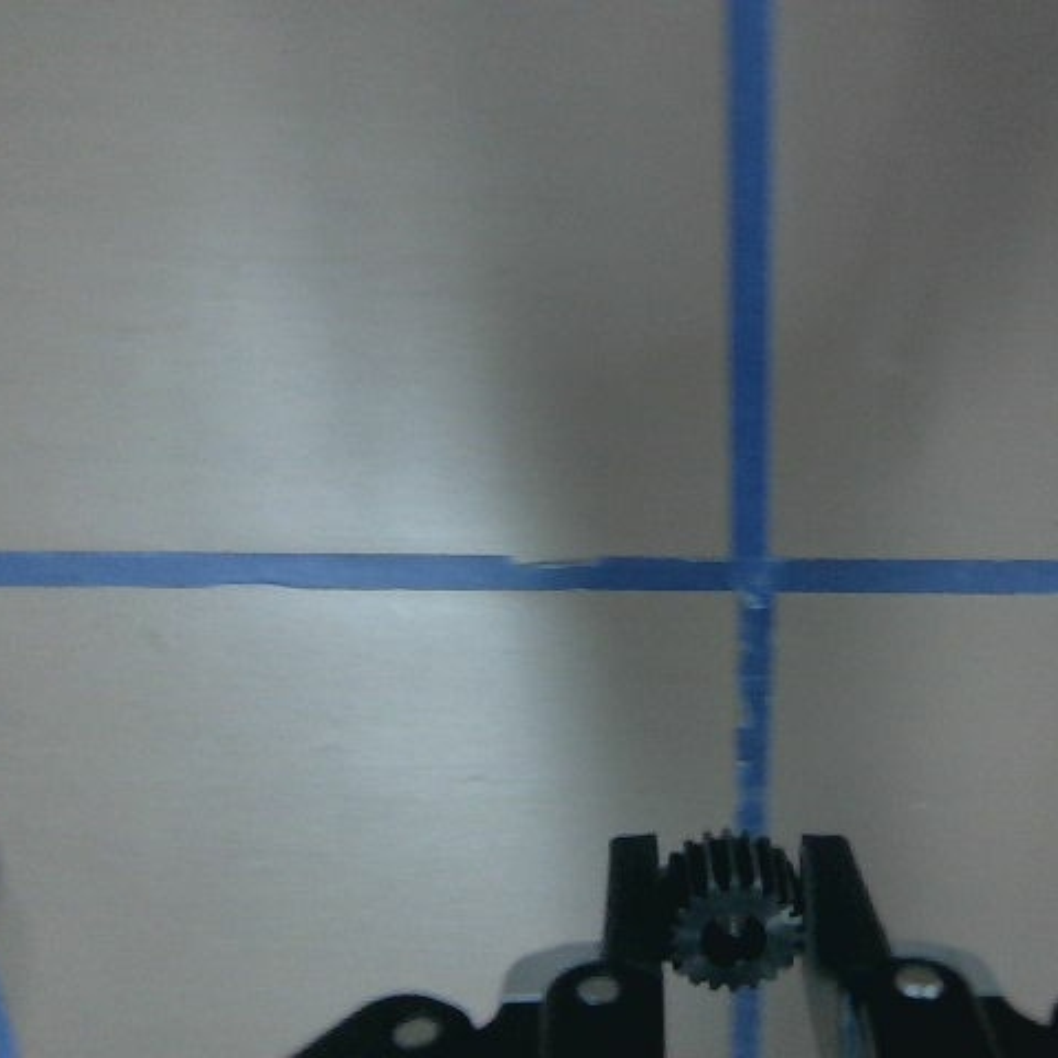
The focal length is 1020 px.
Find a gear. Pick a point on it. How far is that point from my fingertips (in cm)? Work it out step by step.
Where the fingertips would meet: at (728, 899), depth: about 16.0 cm
Gear: at (735, 887), depth: about 14.0 cm
Ahead = object depth - fingertip depth = 14.0 - 16.0 = -2.0 cm
Right of the fingertips: about -0.1 cm
Down from the fingertips: about -0.9 cm
Total distance = sqrt(ahead^2 + right^2 + down^2) = sqrt((-2.0)^2 + (-0.1)^2 + (-0.9)^2) = 2.2 cm
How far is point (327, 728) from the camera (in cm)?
28.6
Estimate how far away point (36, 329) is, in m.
0.24
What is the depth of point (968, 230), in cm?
23.8
